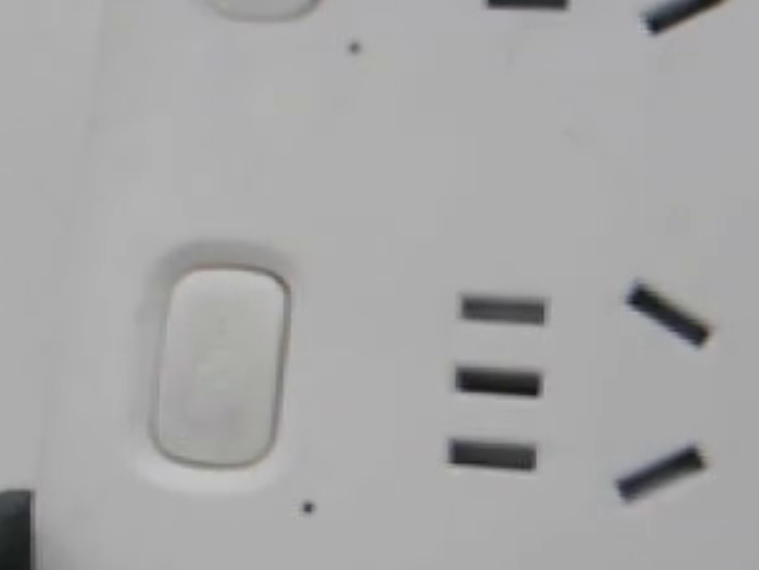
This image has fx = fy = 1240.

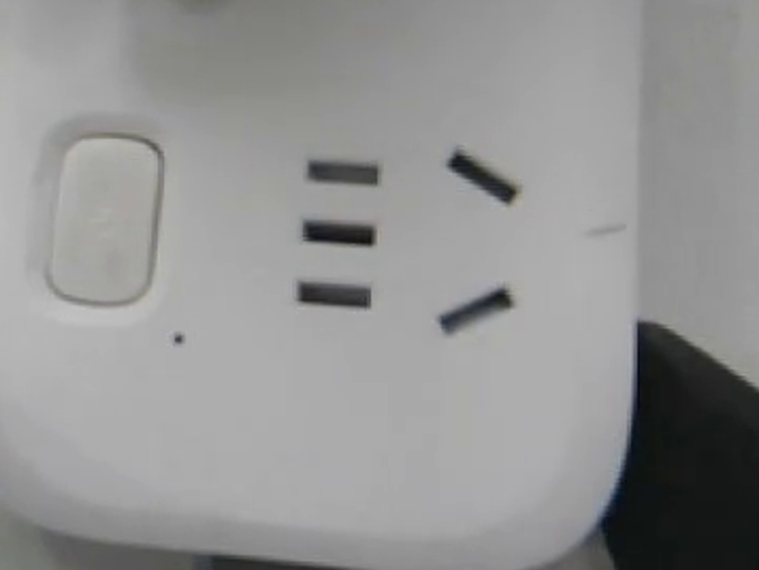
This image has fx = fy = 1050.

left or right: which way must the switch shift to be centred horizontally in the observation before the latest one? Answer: right
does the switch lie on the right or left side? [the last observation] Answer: left
